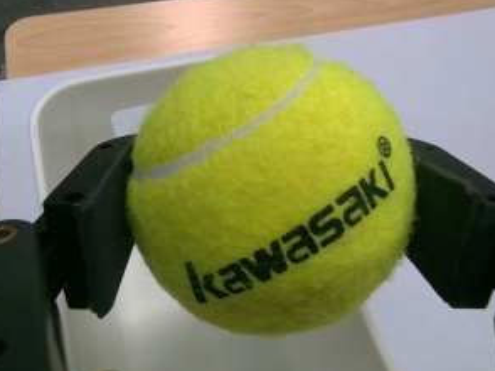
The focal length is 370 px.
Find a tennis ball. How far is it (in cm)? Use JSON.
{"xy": [271, 182], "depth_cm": 5.5}
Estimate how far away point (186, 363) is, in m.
0.195
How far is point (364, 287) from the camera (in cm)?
6.5
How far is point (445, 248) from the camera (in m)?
0.081
